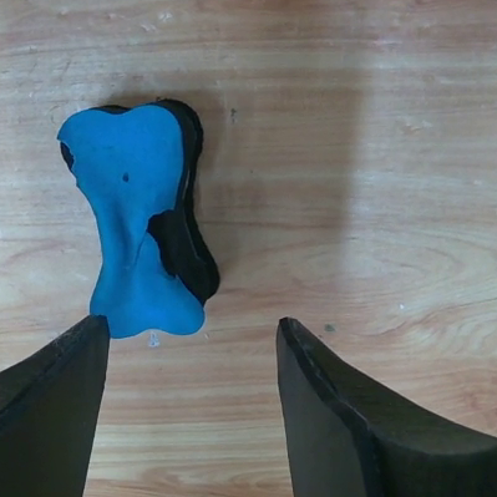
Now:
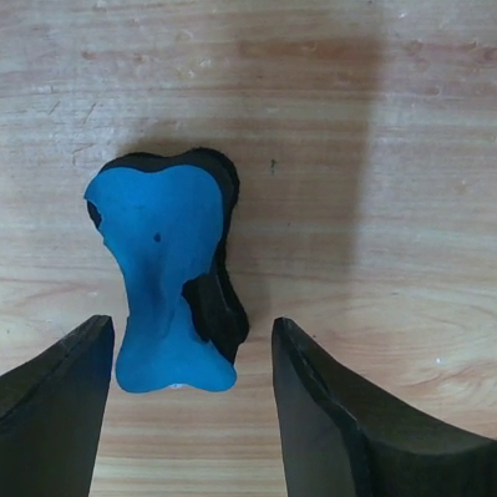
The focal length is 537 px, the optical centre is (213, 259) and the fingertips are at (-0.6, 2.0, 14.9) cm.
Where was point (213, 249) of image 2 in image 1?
[177, 185]
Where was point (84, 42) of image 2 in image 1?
[58, 4]
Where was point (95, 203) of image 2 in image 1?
[67, 144]
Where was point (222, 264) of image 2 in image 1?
[189, 210]
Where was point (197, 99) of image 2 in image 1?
[161, 53]
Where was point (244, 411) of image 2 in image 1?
[221, 368]
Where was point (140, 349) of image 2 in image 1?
[112, 290]
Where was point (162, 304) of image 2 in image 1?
[131, 242]
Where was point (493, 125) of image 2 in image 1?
[430, 66]
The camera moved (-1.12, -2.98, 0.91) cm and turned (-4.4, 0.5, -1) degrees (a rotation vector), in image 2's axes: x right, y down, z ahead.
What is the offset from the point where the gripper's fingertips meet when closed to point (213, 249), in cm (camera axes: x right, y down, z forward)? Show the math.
Same point in image 1: (177, 185)
Lens distortion: small
Without the rotation = (177, 185) rotated by (4.4, -0.5, 1) degrees = (173, 142)
Shift in y = 142 - 249 = -107 px
Pixels from centre = 142 - 259 = -117 px
Depth = (focal length · move down - pixels from centre · move ahead) / shift = (537 · (-2.98) - (-117) · 0.91) / (-107) = (-1600.26 - (-106.47)) / (-107) = -1493.79 / (-107) = 14.0 cm
Right of the camera = (x - centre x) · depth / focal length = (213 - 213) · 14.0 / 537 = 0.0 cm
Down from the camera = (y - centre y) · depth / focal length = (249 - 259) · 14.0 / 537 = -0.3 cm
From the fingertips = (right, down, depth) - fingertips = (0.0, -0.3, 14.0) - (-0.6, 2.0, 14.9) = (0.6, -2.3, -0.9) cm
Between the fingers? no
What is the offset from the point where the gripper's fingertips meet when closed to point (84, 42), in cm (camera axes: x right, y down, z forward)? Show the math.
Same point in image 1: (58, 4)
Lens distortion: small
Without the rotation = (58, 4) rotated by (4.4, -0.5, 1) degrees = (51, -52)
Shift in y = -52 - 42 = -94 px
Pixels from centre = -52 - 259 = -311 px
Depth = (focal length · move down - pixels from centre · move ahead) / shift = (537 · (-2.98) - (-311) · 0.91) / (-94) = (-1600.26 - (-283.01)) / (-94) = -1317.25 / (-94) = 14.0 cm
Right of the camera = (x - centre x) · depth / focal length = (84 - 213) · 14.0 / 537 = -3.4 cm
Down from the camera = (y - centre y) · depth / focal length = (42 - 259) · 14.0 / 537 = -5.7 cm
From the fingertips = (right, down, depth) - fingertips = (-3.4, -5.7, 14.0) - (-0.6, 2.0, 14.9) = (-2.8, -7.7, -0.9) cm
Between the fingers? no
